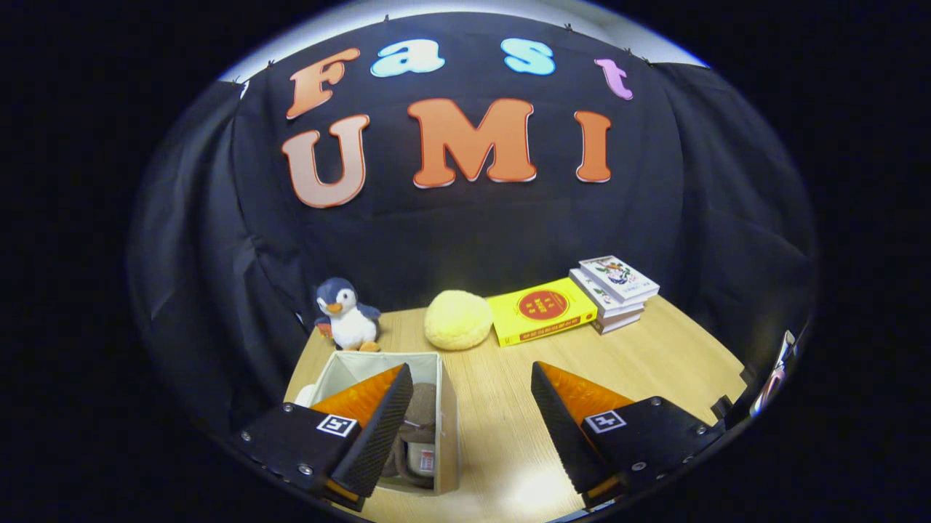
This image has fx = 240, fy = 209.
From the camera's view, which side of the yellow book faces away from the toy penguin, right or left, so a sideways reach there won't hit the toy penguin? Right
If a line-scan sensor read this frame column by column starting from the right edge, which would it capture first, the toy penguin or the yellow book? The yellow book
